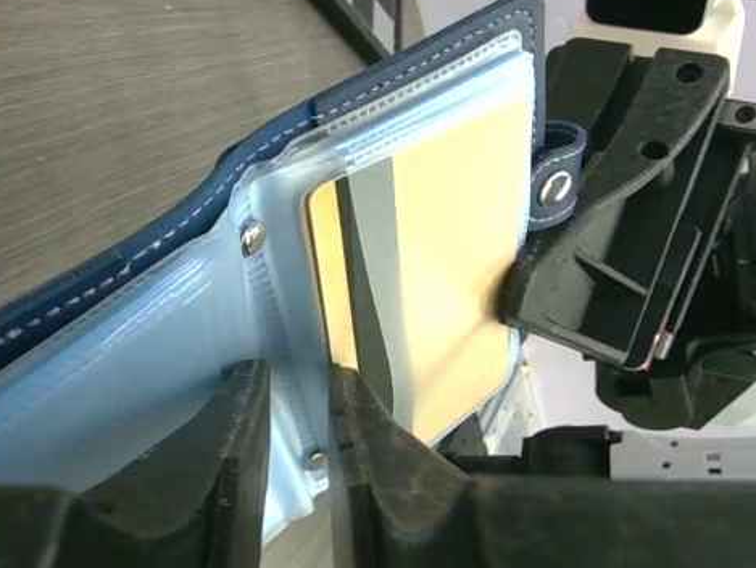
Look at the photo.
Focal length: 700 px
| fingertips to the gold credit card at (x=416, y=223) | 4.1 centimetres. |
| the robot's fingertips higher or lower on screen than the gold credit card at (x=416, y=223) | Lower. |
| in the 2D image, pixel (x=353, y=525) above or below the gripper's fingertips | Below. |
